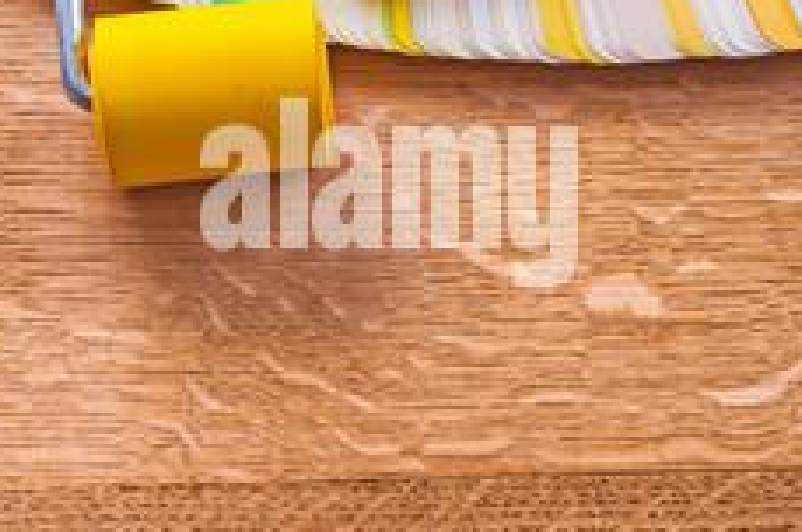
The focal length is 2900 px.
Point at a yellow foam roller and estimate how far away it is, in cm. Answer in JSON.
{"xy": [208, 85], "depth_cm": 61.7}
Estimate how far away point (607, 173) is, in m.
0.64
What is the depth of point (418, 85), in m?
0.65
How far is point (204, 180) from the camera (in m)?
0.64
